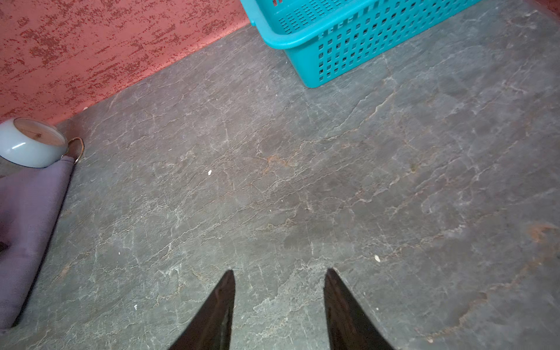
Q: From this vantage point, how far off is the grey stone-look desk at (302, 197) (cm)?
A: About 23.5 centimetres from the camera.
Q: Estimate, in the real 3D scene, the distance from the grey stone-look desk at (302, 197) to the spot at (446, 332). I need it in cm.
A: ~16.1 centimetres
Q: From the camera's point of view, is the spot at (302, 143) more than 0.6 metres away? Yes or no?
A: No.
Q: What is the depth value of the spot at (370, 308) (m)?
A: 0.180 metres, roughly.
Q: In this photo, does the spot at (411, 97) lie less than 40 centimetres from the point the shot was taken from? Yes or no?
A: Yes.
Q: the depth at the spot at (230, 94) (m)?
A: Maybe 0.337 metres.
